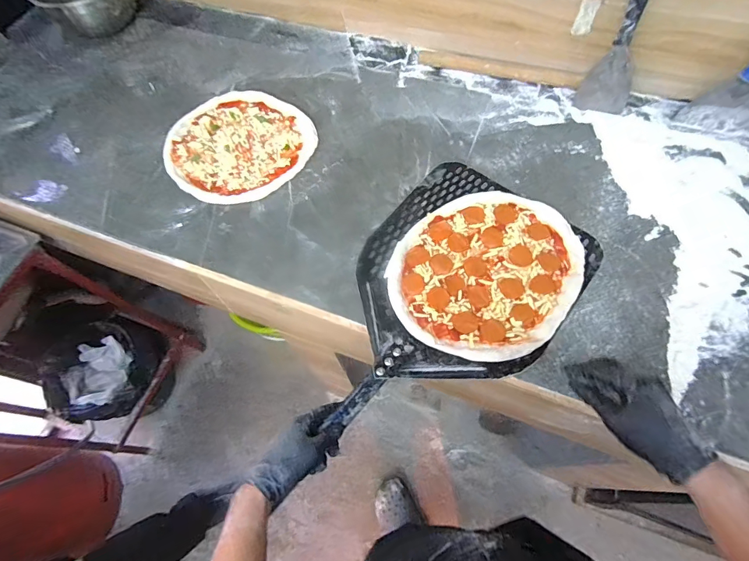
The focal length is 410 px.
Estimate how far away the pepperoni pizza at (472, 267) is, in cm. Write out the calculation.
Endpoints: (383, 274), (584, 274)
True size ≈ 34.6 cm
Apparent size = 584 - 383 = 201 px
Depth = focal length × true size / apparent size = 410 × 34.6 / 201 = 70.6 cm
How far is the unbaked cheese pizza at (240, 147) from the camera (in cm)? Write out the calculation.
Endpoints: (163, 146), (317, 146)
True size ≈ 33.0 cm
Apparent size = 317 - 163 = 154 px
Depth = focal length × true size / apparent size = 410 × 33.0 / 154 = 87.9 cm
